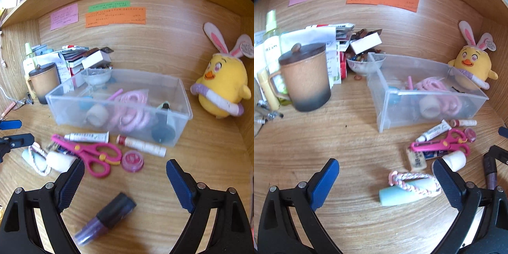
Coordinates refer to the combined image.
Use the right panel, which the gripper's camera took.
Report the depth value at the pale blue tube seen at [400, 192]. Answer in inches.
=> ~4.6 in
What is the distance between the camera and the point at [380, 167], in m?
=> ~0.153 m
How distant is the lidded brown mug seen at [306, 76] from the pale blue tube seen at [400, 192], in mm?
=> ~206 mm
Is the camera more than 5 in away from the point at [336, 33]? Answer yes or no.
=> Yes
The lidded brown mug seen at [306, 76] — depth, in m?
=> ~0.149 m
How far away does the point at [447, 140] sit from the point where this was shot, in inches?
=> ~6.8 in
